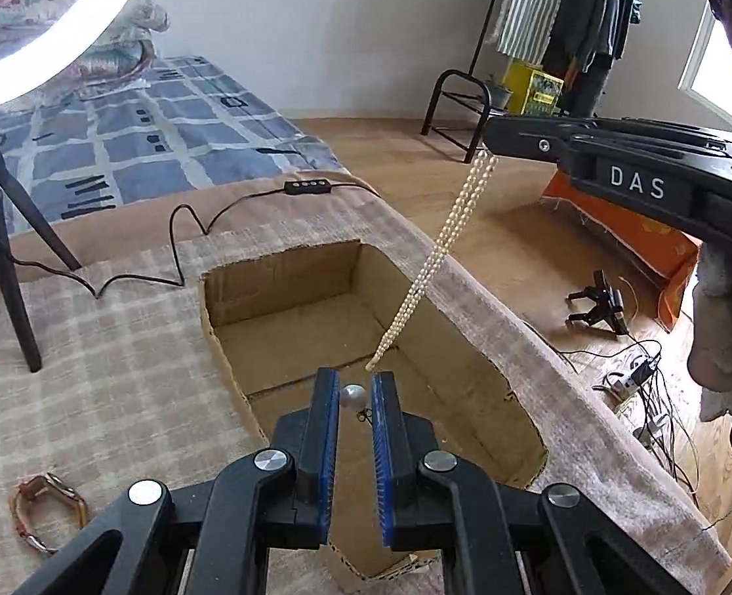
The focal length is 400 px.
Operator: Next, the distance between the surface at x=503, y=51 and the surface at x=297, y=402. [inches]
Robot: Approx. 73.9 inches.
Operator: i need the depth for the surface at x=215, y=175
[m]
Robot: Approx. 0.565 meters.
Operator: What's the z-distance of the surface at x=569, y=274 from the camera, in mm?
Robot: Approx. 1232 millimeters.
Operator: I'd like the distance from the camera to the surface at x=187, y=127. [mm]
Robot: Approx. 688 millimeters.
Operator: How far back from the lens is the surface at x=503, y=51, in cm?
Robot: Approx. 155.1 centimeters.
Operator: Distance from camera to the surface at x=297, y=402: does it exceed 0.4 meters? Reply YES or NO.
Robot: NO.
